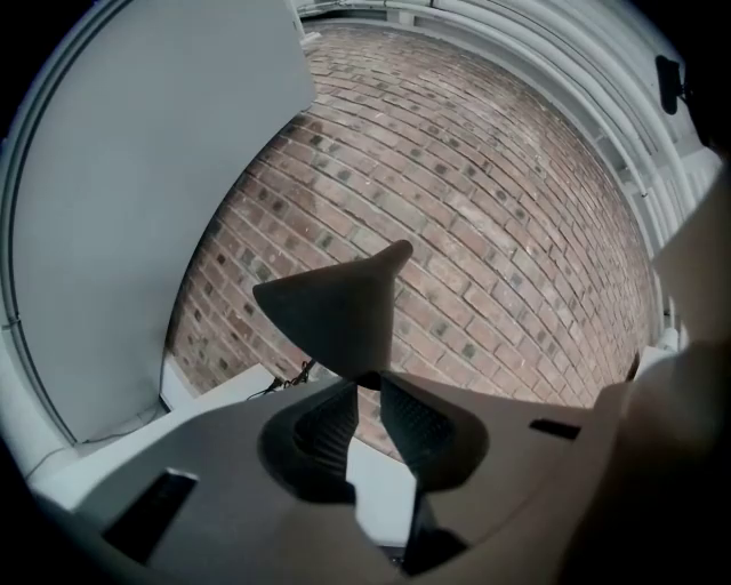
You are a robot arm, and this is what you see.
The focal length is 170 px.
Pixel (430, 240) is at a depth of 39.7 centimetres.
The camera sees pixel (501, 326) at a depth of 38.6 centimetres.
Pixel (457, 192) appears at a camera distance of 38.8 centimetres.
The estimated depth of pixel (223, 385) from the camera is 29.9 centimetres.
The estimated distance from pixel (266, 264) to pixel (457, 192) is 54.4 centimetres.
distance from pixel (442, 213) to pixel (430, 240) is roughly 8.3 centimetres
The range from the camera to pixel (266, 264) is 42.3 centimetres.
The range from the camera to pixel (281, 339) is 42.4 centimetres.
